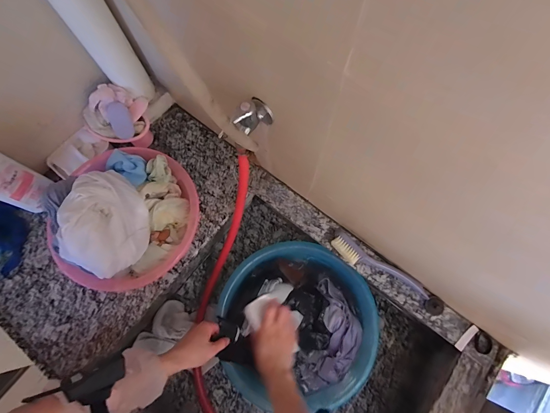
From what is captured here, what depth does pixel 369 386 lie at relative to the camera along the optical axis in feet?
2.33

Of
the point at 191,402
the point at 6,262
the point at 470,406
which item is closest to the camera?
the point at 470,406

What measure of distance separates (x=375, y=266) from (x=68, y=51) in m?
0.78

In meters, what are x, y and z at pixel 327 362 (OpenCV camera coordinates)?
(0.117, 0.348, 0.652)

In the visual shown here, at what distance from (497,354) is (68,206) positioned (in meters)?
0.83

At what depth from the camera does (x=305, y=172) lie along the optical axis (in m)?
0.62

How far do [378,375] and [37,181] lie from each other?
0.89 metres

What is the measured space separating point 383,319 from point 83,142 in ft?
2.80

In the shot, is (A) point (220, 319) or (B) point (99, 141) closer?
(A) point (220, 319)

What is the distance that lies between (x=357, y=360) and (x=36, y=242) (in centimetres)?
74.7

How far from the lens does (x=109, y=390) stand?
40.0 cm

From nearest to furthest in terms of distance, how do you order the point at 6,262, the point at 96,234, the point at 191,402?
the point at 96,234 → the point at 6,262 → the point at 191,402

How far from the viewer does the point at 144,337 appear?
0.73 m

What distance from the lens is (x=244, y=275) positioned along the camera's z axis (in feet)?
2.21

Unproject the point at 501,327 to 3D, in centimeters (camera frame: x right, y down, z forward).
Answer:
(41.7, 22.3, 54.1)

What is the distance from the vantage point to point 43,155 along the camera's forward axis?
27.11 inches

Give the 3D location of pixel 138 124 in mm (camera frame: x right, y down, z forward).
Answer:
(-302, -181, 650)

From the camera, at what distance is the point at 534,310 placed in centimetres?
49.2

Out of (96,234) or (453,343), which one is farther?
(453,343)

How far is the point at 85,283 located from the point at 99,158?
0.846 feet

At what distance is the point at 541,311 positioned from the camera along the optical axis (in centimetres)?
48.2

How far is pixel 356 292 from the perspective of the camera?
2.261 feet
